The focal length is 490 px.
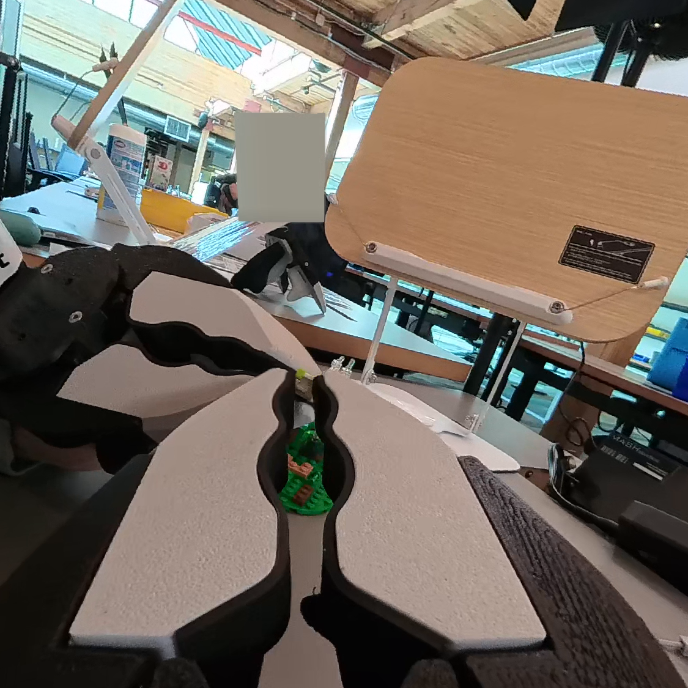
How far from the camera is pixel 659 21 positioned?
1.957 m

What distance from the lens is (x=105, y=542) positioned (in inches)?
2.79

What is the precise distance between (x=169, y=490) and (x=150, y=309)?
11.8 cm

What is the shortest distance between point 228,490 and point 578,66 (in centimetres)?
498.0

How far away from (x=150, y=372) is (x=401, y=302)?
3.061 metres

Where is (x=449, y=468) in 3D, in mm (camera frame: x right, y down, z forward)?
(19, 24, 92)

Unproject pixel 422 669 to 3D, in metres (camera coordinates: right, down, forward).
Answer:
(0.010, 0.040, 0.056)

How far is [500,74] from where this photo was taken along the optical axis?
1.841 ft

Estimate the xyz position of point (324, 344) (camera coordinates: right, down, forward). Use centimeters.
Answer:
(-3.1, 1.0, 70.5)

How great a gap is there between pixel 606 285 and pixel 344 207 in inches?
10.82

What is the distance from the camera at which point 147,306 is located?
186mm

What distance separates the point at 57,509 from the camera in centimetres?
22.1

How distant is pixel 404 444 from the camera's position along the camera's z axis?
3.86 inches

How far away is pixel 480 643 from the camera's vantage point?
0.060 m

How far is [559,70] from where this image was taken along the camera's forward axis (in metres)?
4.366

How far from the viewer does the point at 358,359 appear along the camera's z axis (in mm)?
746
